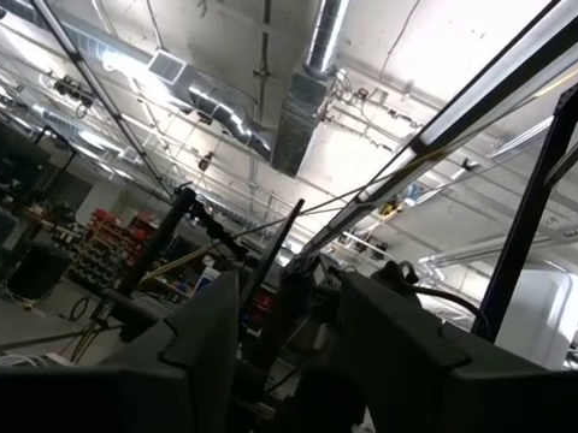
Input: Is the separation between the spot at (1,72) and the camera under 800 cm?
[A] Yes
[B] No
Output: A
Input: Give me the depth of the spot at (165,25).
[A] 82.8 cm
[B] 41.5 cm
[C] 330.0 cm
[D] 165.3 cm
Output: C
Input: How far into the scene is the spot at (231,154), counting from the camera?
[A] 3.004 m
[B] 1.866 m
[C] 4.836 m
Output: C
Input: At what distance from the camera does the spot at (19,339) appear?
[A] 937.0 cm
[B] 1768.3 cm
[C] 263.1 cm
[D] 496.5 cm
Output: C
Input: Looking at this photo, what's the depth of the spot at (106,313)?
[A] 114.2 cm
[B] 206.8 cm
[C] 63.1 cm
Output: A
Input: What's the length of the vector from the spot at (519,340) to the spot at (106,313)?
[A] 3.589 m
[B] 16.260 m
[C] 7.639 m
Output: A
